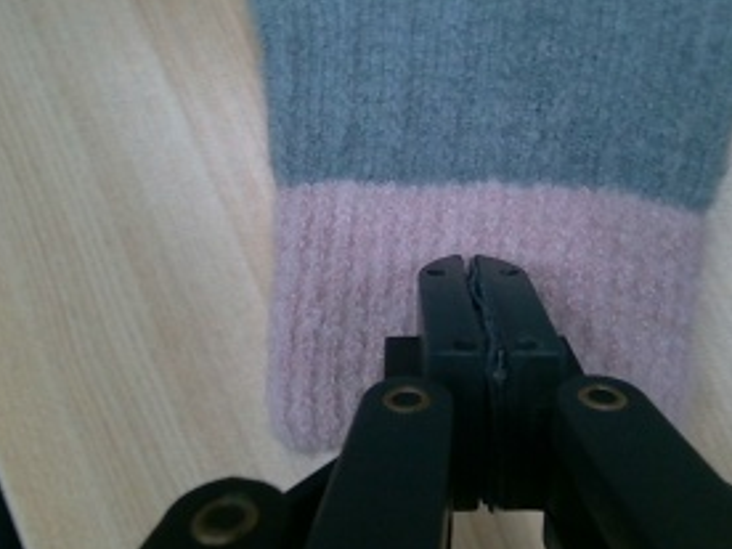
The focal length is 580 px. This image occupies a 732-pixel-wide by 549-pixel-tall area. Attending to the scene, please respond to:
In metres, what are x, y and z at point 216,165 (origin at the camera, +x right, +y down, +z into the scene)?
(-0.034, -0.025, 0.136)

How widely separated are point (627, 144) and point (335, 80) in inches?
2.52

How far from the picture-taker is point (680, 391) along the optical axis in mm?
108

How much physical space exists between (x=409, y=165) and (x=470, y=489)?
61 mm

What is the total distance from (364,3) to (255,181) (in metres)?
0.046

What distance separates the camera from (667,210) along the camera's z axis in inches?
4.40

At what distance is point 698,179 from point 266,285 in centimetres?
9.4

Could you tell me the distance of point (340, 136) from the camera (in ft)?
0.420

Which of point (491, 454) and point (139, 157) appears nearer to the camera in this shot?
point (491, 454)

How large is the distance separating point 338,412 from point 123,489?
63 millimetres

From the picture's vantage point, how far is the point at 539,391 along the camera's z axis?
7.4 centimetres

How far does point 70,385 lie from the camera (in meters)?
0.144

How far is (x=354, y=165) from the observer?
0.393 feet

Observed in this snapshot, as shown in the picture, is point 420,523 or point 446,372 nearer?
point 420,523

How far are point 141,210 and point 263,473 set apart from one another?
0.067 m

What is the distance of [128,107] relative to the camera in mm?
143

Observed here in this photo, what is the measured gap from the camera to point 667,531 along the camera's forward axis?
49 mm

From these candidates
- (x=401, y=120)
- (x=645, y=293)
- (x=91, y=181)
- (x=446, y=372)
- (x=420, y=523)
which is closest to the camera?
(x=420, y=523)

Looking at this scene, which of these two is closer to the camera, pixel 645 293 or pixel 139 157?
pixel 645 293

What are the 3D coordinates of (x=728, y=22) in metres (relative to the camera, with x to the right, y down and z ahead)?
(0.073, -0.051, 0.108)

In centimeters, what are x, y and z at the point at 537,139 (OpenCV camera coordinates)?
(3.6, -2.9, 11.9)

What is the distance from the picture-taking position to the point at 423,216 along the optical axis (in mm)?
109

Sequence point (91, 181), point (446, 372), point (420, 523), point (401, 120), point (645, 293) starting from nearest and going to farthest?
point (420, 523) < point (446, 372) < point (645, 293) < point (401, 120) < point (91, 181)
